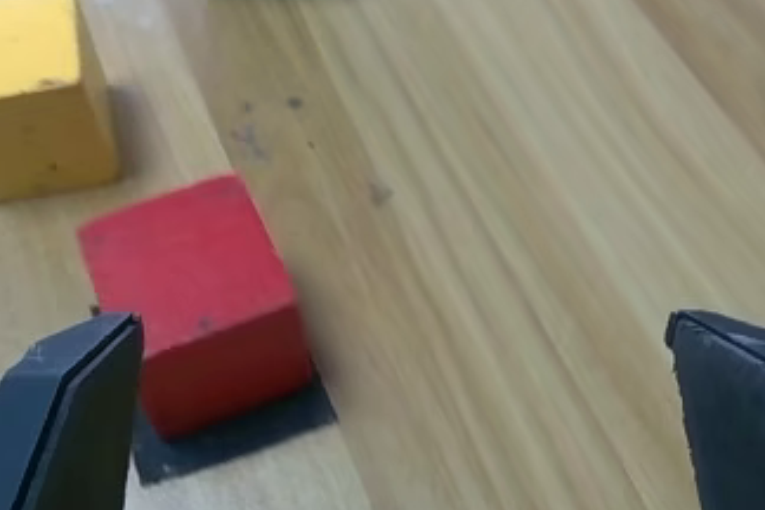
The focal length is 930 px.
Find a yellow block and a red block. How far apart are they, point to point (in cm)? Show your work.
Yellow block: at (20, 86), depth ≈ 22.3 cm
Red block: at (187, 258), depth ≈ 19.5 cm
Gap in the image plane ≈ 6.2 cm
Depth gap = 22.3 − 19.5 = 2.8 cm
Total distance = √(gap in the image plane² + depth gap²) = √(6.2² + 2.8²) = 6.8 cm
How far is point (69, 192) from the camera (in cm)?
25.8
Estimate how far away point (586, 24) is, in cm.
27.9
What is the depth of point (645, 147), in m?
0.253
